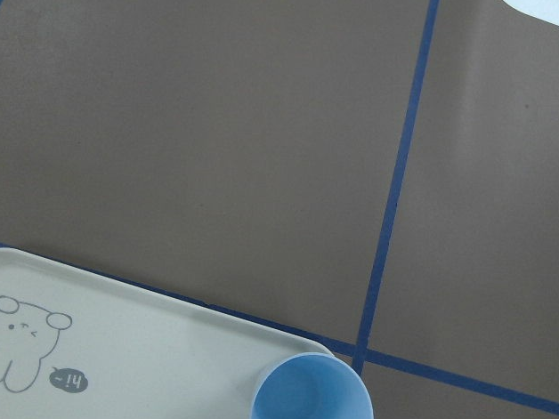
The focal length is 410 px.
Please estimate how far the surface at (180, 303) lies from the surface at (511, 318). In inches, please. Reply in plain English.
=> The distance of the surface at (180, 303) from the surface at (511, 318) is about 11.4 inches.
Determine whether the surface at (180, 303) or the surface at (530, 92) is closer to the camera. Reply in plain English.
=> Of the surface at (180, 303) and the surface at (530, 92), the shallower in depth is the surface at (180, 303).
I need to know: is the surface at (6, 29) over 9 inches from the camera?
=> yes
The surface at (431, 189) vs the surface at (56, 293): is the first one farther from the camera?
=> yes
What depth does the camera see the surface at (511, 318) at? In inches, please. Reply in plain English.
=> The surface at (511, 318) is at a depth of 14.5 inches.
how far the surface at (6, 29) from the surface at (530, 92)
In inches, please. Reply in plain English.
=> The estimated distance from the surface at (530, 92) to the surface at (6, 29) is 20.3 inches.
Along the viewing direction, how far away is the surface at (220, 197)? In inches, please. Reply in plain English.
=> As far as I can tell, the surface at (220, 197) is 14.2 inches from the camera.
